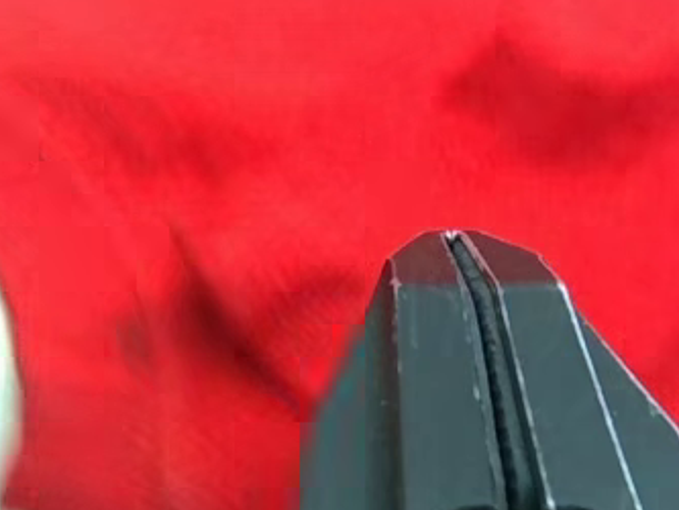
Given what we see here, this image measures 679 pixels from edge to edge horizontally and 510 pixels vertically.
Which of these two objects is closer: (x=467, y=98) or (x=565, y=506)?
(x=565, y=506)

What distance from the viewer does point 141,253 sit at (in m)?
0.120

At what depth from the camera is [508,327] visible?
2.71 inches

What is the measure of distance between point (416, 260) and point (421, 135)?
5.5 centimetres

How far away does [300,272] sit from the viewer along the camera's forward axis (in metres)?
0.112

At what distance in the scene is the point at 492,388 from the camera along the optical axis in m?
0.066

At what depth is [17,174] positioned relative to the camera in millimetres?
134

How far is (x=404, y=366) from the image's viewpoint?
65 mm

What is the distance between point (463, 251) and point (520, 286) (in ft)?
0.038

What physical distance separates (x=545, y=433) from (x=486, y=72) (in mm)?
91

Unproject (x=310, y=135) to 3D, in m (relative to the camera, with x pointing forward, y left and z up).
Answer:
(0.134, 0.005, 0.020)

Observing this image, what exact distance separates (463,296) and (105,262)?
0.221 feet

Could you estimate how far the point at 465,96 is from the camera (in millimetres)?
136

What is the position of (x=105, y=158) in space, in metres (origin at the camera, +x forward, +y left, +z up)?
(0.134, 0.039, 0.016)

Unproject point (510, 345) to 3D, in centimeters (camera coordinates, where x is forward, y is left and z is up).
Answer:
(6.7, -1.4, -0.8)

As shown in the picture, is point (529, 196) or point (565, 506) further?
point (529, 196)

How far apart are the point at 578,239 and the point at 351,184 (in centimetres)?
3.5

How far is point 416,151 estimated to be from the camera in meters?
0.129

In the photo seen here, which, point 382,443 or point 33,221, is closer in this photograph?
point 382,443

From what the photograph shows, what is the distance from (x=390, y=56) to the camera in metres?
0.148

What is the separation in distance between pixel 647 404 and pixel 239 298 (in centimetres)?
5.9
